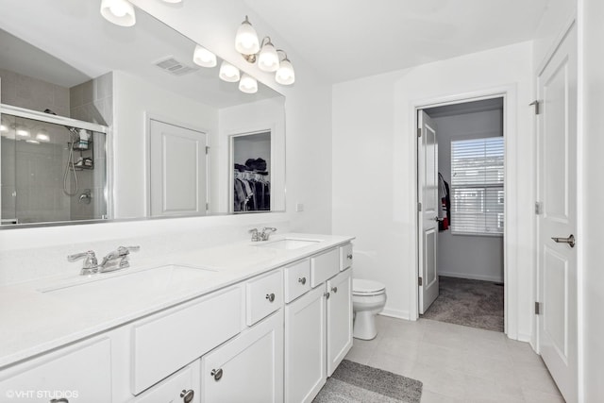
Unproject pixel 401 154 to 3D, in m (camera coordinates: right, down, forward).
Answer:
(0.97, -0.46, 2.93)

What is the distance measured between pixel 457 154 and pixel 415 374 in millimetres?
3320

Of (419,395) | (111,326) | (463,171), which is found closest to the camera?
(111,326)

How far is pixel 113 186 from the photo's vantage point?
1.25 m

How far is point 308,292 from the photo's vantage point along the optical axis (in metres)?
1.58

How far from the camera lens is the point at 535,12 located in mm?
2086

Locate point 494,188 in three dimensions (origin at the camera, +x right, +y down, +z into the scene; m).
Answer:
(2.64, -0.18, 4.12)

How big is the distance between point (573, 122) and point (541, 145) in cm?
67

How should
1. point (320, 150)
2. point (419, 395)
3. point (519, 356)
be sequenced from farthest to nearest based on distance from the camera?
point (320, 150)
point (519, 356)
point (419, 395)

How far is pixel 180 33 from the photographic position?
5.10ft

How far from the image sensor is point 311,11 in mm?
2072

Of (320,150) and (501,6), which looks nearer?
(501,6)

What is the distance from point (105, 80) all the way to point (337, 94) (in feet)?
8.01

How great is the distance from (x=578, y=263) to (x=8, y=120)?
237 cm

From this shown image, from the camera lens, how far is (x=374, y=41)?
245 cm

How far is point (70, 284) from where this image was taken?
992mm

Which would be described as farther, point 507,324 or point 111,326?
point 507,324

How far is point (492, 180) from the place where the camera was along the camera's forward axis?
4.13m

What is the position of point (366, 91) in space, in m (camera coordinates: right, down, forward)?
(0.67, -1.14, 3.10)

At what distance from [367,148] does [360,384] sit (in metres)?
2.10

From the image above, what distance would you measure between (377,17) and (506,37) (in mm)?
1110

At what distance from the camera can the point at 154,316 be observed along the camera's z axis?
0.78 metres

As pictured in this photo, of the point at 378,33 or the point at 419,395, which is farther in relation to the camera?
the point at 378,33
